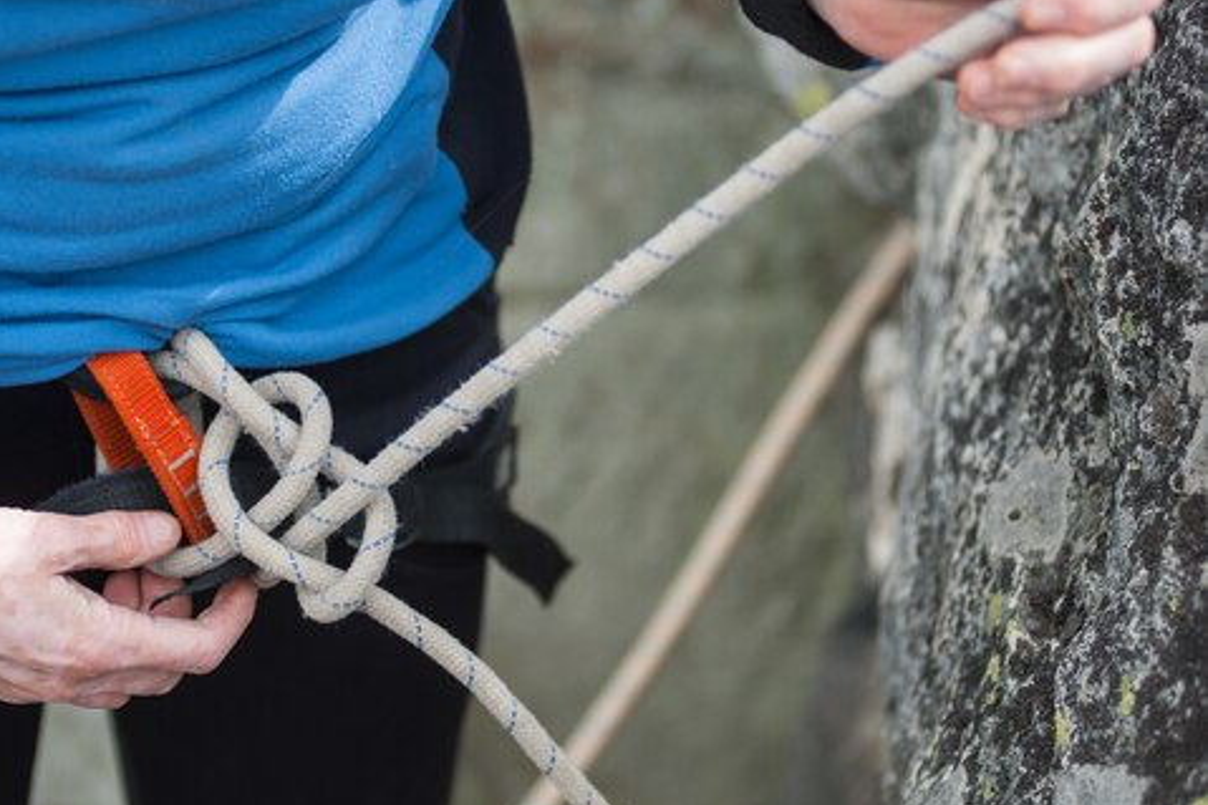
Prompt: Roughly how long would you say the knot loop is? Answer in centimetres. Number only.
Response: 10.5

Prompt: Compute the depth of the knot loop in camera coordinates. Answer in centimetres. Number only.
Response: 101.5

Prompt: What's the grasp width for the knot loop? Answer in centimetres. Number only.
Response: 6.9

